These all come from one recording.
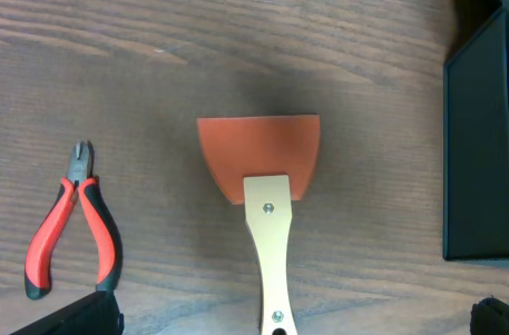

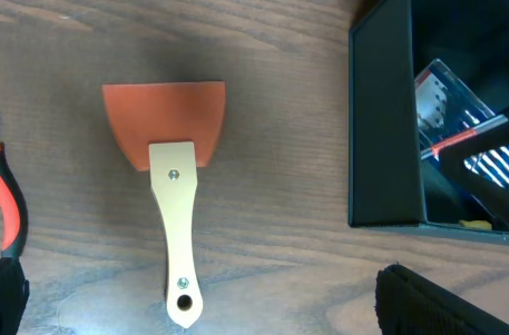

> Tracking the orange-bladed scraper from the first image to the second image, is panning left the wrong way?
no
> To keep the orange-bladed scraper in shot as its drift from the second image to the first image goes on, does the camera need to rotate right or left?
right
